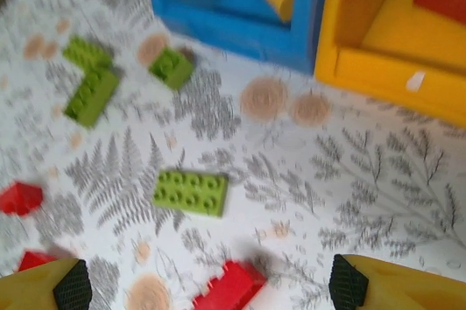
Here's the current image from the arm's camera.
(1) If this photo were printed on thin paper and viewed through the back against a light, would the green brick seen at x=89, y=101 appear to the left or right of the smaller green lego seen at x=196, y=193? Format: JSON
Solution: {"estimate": "right"}
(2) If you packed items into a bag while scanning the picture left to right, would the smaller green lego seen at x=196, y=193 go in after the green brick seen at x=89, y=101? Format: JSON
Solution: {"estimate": "yes"}
